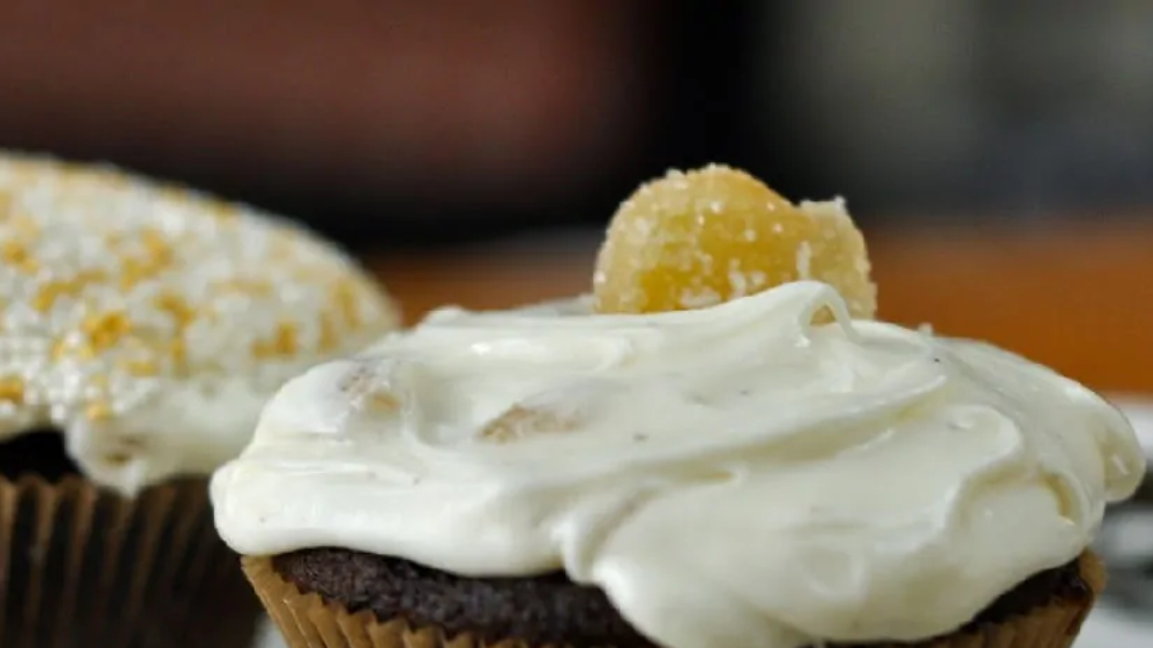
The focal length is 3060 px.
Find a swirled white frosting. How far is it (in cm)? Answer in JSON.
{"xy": [696, 463], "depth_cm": 23.6}
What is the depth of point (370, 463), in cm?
24.6
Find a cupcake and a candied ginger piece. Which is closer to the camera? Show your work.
Cupcake: at (682, 598), depth ≈ 23.0 cm
Candied ginger piece: at (725, 245), depth ≈ 26.0 cm
Compare the depths: 23.0 < 26.0
Closer to the camera: cupcake
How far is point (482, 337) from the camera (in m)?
0.260
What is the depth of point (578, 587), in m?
0.238
